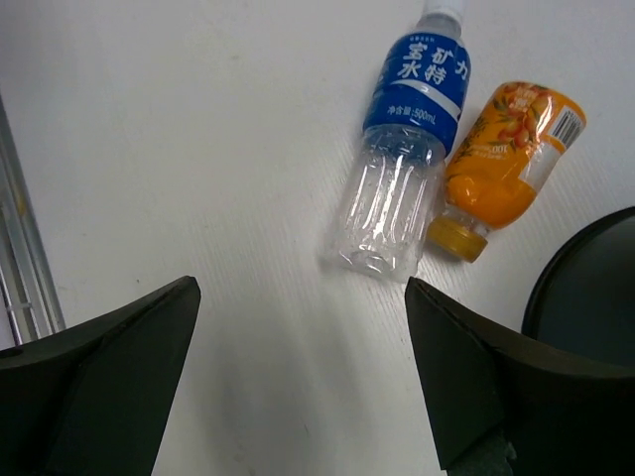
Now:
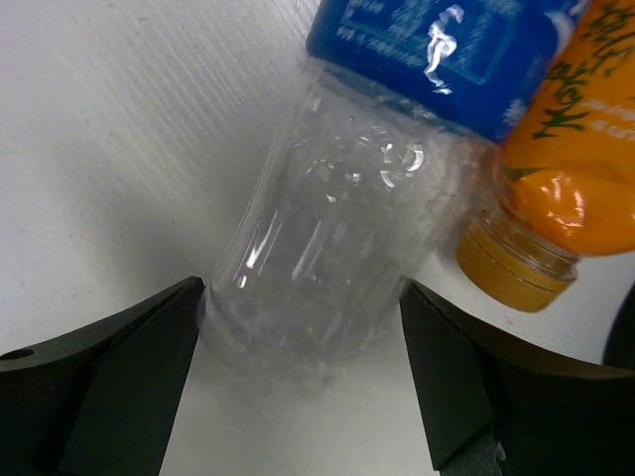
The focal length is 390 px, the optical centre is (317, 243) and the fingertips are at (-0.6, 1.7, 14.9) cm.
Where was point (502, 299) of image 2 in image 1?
[455, 254]
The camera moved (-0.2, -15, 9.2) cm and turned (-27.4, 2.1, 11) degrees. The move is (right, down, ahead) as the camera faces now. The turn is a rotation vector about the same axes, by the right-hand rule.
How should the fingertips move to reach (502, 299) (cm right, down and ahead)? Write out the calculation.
Match in image 1: (455, 254)
Lens distortion: small
Corrected for the turn = (455, 254) rotated by (27.4, -2.1, -11) degrees = (435, 27)
Shift in y = 27 - 299 = -272 px
Pixels from centre = 27 - 243 = -216 px
Depth = (focal length · move down - pixels from centre · move ahead) / shift = (390 · (-15) - (-216) · 9.2) / (-272) = (-5850 - (-1987.2)) / (-272) = -3862.8 / (-272) = 14.2 cm
Right of the camera = (x - centre x) · depth / focal length = (502 - 317) · 14.2 / 390 = 6.7 cm
Down from the camera = (y - centre y) · depth / focal length = (299 - 243) · 14.2 / 390 = 2.0 cm
Offset = (right, down, depth) - fingertips = (6.7, 2.0, 14.2) - (-0.6, 1.7, 14.9) = (7.3, 0.3, -0.7) cm
Between the fingers? no
